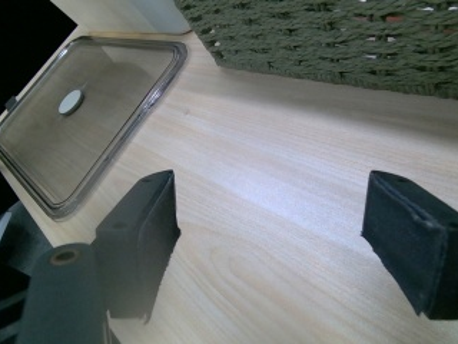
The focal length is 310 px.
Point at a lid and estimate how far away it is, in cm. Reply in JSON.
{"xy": [60, 134], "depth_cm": 34.8}
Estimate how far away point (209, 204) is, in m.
0.20
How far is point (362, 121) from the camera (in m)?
0.17
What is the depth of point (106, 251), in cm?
6.8
